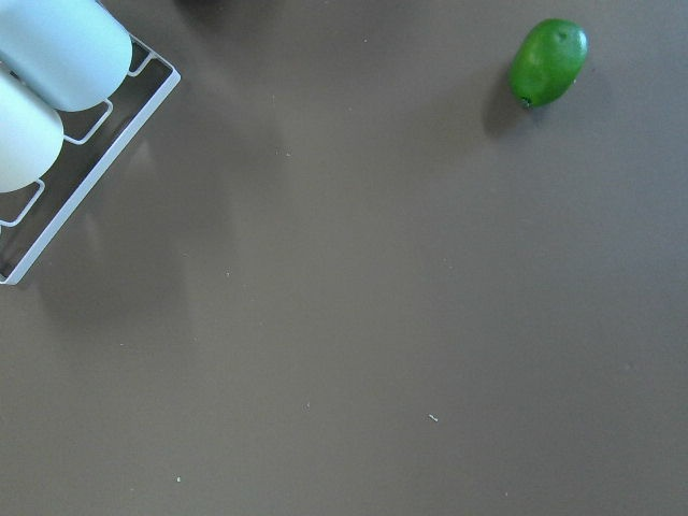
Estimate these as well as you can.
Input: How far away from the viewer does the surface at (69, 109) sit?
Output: Approximately 33.6 centimetres.
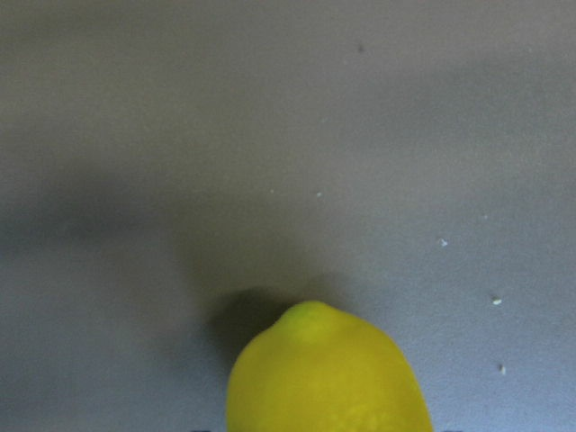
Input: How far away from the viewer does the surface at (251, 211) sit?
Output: Approximately 15.6 centimetres.
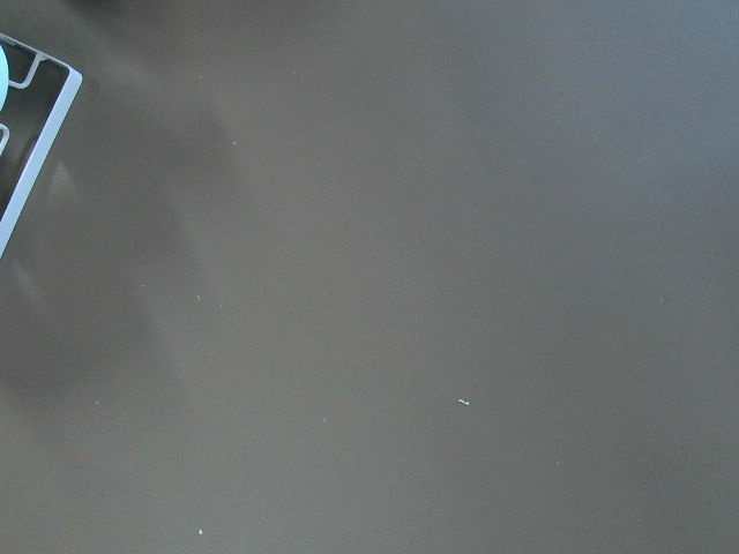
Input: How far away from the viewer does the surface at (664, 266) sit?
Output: Approximately 37.4 centimetres.
